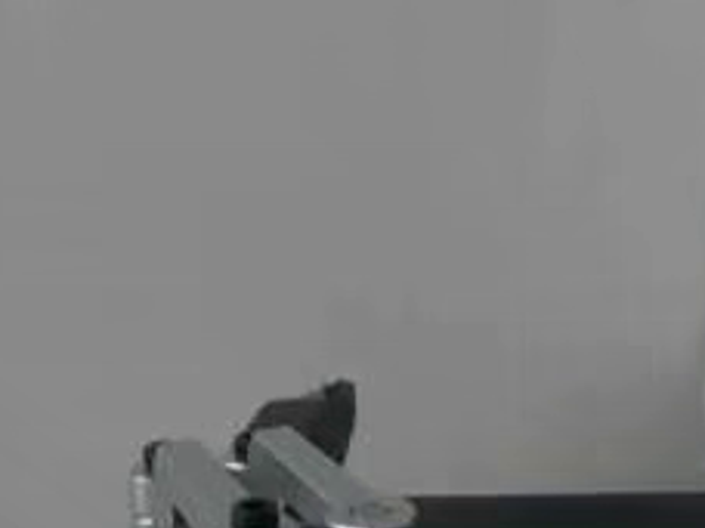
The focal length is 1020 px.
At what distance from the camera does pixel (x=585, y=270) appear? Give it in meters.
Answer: About 0.657 m from the camera.
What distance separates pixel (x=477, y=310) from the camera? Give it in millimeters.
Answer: Pixel (x=477, y=310) sits about 678 mm away.
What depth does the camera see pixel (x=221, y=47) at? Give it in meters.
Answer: Depth: 0.657 m.
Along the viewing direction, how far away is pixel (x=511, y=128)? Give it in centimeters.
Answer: 63.8 cm or so.
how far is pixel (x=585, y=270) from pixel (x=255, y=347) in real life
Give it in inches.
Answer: It comes to 9.0 in.
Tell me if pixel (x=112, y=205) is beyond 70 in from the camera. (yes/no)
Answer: No.
